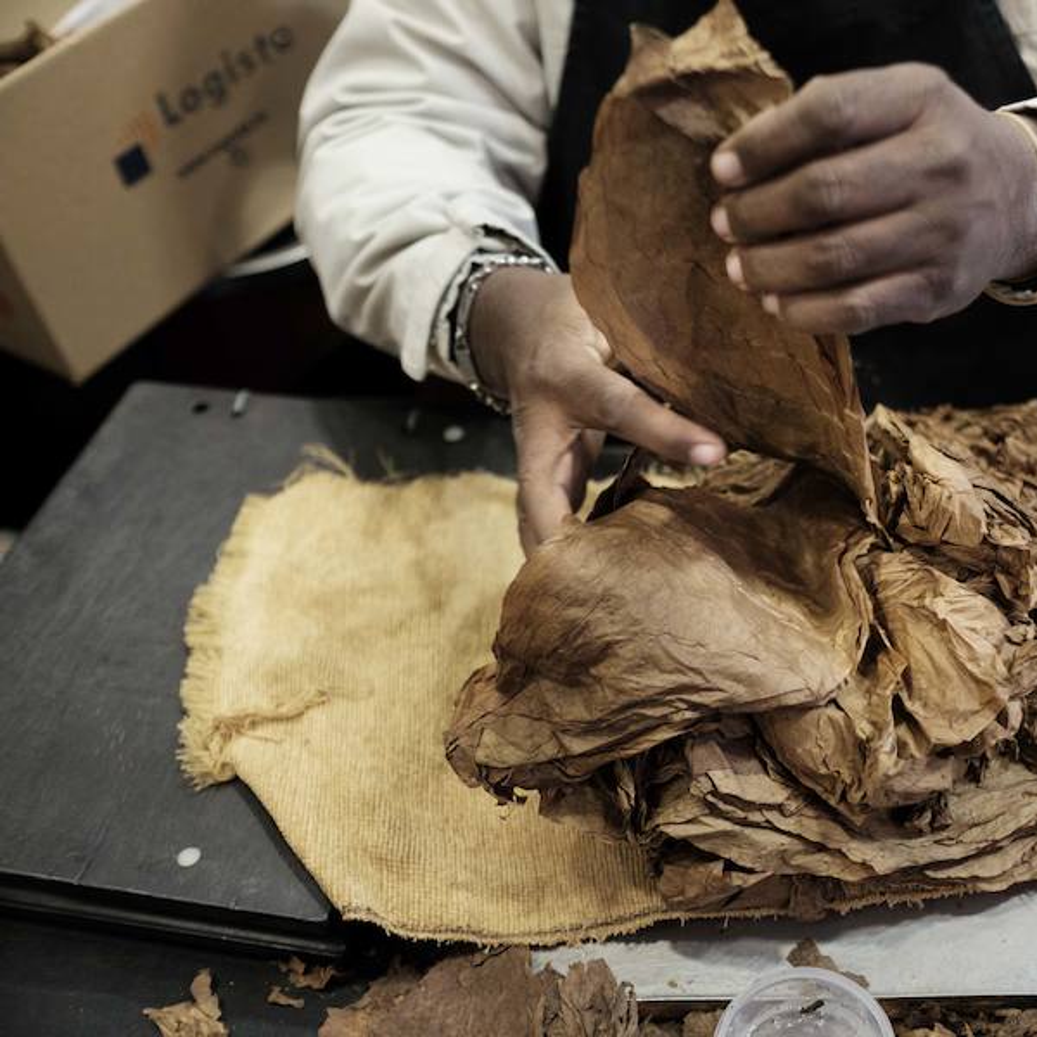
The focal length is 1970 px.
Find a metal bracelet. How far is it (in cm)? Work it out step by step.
Pixel: (469, 308)
Edge pixels: (469, 389), (500, 253)
Span in the image = √((500 - 469)² + (389 - 253)²) = 139 px
True span ≈ 7.3 cm
Depth = focal length × true span / span in the image = 1970 × 7.3 / 139 = 103.5 cm
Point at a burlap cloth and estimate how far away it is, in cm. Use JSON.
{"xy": [398, 657], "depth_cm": 102.2}
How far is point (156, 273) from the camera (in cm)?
129.9
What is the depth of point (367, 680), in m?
1.011
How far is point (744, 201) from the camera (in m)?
0.756
